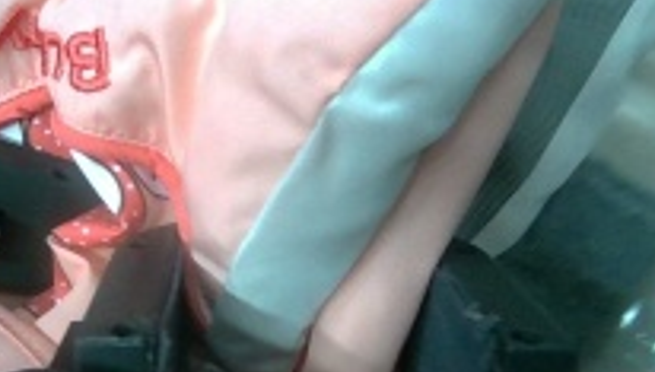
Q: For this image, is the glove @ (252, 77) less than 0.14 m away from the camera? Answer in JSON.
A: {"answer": true}
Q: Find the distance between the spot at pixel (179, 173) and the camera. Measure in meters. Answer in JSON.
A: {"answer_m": 0.101}
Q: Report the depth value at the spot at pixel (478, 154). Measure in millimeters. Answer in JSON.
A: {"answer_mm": 86}
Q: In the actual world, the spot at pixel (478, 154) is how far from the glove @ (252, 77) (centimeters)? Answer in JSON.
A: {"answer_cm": 2.8}
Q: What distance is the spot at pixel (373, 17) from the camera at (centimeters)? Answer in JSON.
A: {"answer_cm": 7.3}
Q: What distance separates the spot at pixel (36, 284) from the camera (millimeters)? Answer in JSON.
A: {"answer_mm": 94}
